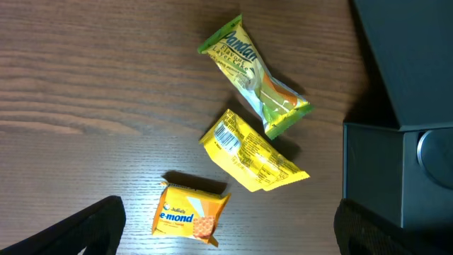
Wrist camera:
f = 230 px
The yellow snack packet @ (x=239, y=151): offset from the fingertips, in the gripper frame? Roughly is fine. Move 1 centimetre to the right, 5 centimetres down and 12 centimetres forward.
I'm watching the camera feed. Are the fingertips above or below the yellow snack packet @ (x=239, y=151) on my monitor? In the image, the fingertips are below the yellow snack packet @ (x=239, y=151).
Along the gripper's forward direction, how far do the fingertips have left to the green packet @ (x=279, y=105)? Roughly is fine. 14 centimetres in the pointing direction.
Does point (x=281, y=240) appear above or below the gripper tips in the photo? In the photo, point (x=281, y=240) is below the gripper tips.
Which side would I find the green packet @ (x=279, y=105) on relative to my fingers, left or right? Going by the photo, right.
